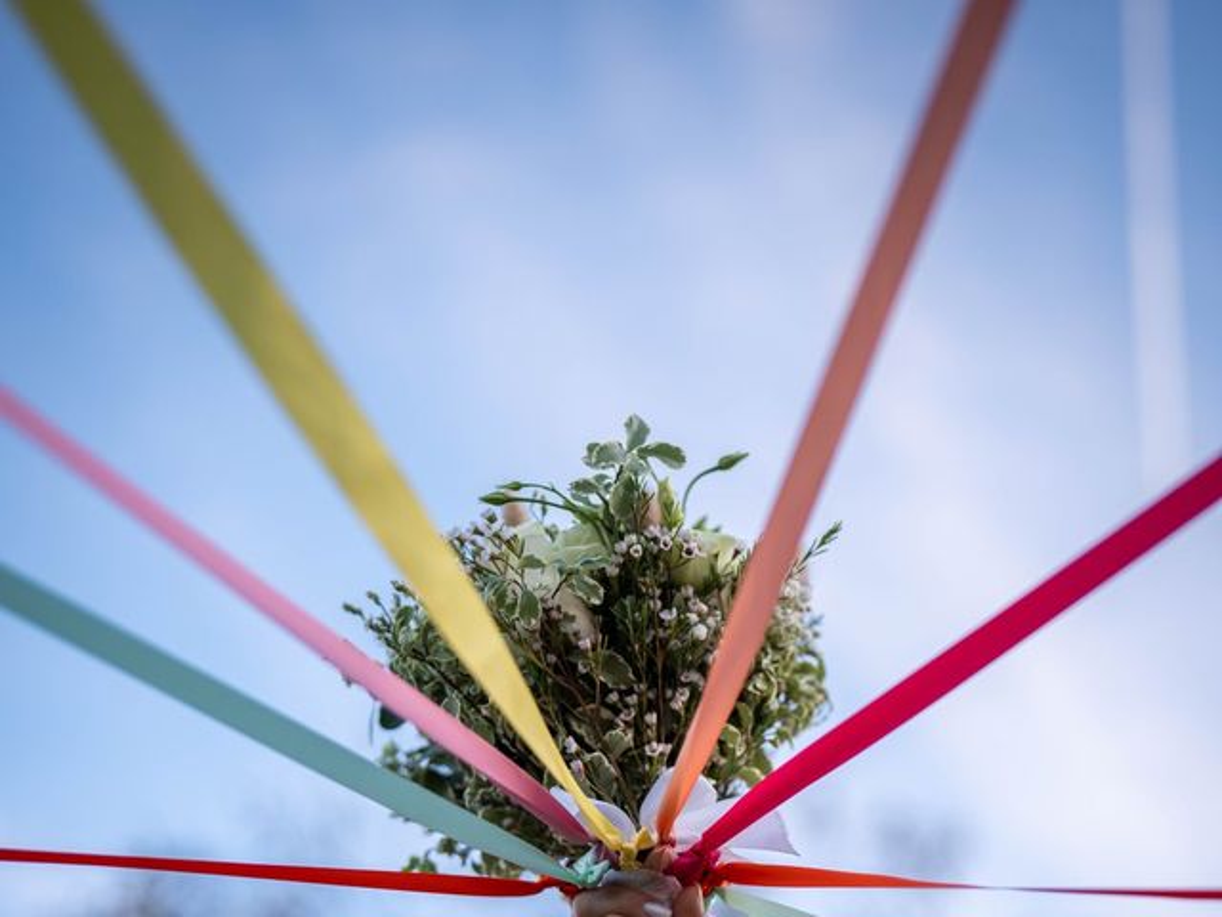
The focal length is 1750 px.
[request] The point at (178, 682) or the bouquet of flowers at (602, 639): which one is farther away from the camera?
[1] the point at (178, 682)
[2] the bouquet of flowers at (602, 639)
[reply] 2
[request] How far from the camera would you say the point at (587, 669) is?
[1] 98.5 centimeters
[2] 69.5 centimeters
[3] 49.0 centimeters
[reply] 1
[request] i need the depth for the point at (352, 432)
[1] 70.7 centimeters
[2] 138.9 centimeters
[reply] 1
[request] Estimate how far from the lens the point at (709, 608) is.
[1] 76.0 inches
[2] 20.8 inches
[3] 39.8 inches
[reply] 3
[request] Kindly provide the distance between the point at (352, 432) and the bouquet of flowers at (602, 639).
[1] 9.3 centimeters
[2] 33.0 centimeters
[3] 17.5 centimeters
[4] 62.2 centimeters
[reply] 2
